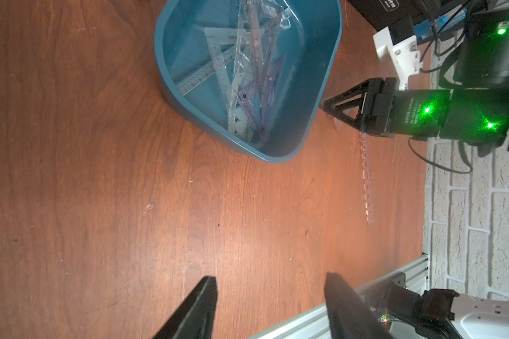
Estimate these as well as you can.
Is 40 cm more than the distance from the fingertips to the shallow teal-blue plastic storage box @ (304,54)? True or false?
Answer:
true
